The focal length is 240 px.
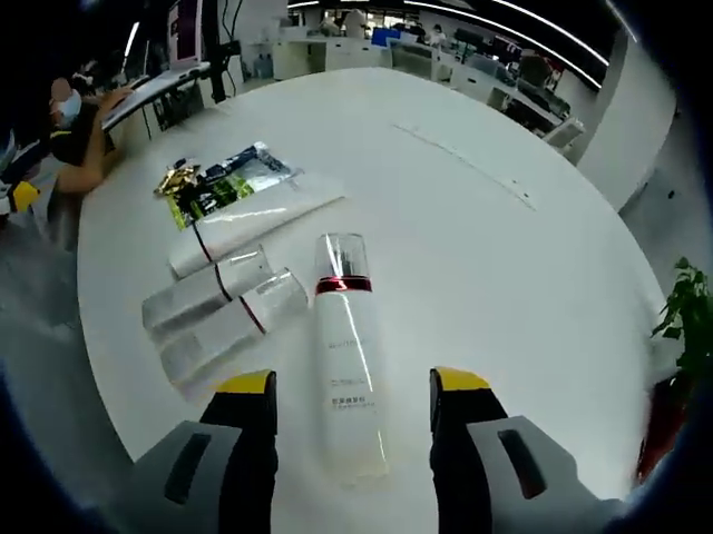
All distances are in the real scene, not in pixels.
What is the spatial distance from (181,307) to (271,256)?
92 millimetres

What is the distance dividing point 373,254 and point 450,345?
0.105 meters

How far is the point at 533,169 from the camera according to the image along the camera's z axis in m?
0.373

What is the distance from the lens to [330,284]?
15.1 cm

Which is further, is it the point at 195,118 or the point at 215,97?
the point at 215,97

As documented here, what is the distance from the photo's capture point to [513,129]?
0.514m

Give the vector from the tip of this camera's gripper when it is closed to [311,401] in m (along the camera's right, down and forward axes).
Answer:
(-0.040, 0.038, 0.017)

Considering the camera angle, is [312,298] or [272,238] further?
[272,238]

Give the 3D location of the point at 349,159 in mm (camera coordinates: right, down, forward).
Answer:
(-4, -146, 292)

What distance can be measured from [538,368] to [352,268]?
20.8cm

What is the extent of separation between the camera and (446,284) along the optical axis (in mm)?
204

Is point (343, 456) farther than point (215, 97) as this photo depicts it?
No

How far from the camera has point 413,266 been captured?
0.211 m

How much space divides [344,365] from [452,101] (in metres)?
0.774

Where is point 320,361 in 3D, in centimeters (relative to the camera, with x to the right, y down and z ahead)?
(-1.8, 5.4, 12.8)

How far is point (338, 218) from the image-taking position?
23.3cm

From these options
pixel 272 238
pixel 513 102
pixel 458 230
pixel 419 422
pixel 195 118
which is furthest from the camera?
pixel 513 102

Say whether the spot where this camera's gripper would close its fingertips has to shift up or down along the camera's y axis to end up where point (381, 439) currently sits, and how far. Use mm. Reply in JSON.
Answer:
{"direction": "down", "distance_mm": 38}

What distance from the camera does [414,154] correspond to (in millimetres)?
317

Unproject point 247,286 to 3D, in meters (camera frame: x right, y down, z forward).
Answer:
(-0.077, 0.013, 0.162)

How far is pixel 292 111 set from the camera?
381mm

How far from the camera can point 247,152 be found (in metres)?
0.286

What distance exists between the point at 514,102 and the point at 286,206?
3.115 m

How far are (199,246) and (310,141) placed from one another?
0.233 m

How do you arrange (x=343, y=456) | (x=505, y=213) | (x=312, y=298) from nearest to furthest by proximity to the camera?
1. (x=343, y=456)
2. (x=312, y=298)
3. (x=505, y=213)

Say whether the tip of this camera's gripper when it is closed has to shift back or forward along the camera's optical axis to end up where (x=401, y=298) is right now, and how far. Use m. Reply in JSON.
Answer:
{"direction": "forward", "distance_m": 0.065}

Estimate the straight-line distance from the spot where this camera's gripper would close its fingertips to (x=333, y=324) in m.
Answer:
0.032
